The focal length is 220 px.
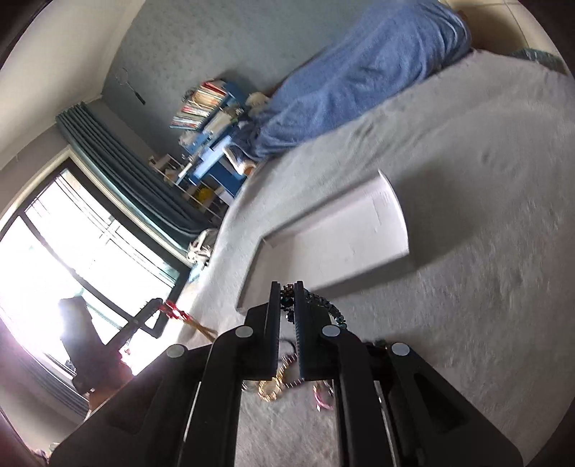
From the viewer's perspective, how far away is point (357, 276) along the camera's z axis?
0.781 feet

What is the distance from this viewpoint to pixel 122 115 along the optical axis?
1.795 meters

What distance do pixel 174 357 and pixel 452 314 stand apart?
0.221 metres

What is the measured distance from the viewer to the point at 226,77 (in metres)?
1.481

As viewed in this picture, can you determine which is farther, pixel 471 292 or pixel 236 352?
pixel 471 292

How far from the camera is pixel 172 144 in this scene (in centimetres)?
204.5

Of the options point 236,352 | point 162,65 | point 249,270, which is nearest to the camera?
point 236,352

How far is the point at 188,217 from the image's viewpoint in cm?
213.5

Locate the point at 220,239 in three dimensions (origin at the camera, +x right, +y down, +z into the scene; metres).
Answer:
(-0.236, 0.013, 0.794)

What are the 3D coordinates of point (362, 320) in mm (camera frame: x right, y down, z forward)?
(89, 97, 229)

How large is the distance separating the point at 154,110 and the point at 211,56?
34.84 inches

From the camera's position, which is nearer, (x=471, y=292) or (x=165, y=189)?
(x=471, y=292)

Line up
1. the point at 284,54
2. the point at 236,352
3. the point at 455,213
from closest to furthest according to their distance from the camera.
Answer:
the point at 236,352 → the point at 455,213 → the point at 284,54

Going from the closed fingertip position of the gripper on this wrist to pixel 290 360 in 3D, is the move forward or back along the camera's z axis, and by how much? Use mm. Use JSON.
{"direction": "forward", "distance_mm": 126}

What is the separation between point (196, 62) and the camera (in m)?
1.388

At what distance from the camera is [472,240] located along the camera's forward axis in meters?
0.180

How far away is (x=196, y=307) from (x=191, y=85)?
1972 millimetres

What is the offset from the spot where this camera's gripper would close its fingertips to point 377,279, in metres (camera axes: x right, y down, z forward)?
(0.106, 0.014, 0.109)

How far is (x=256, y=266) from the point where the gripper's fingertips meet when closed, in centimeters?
32.2

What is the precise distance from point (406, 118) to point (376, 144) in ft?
0.430

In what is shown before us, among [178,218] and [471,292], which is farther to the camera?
[178,218]

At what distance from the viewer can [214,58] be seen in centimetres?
135.9

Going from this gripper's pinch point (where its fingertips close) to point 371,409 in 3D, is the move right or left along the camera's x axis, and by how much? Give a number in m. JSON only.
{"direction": "right", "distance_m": 0.022}

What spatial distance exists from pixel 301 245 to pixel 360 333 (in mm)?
228

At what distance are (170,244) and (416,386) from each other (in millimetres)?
2316

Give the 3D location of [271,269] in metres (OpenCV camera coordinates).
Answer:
(-0.026, 0.068, 0.438)

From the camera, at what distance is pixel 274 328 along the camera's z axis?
0.084 meters
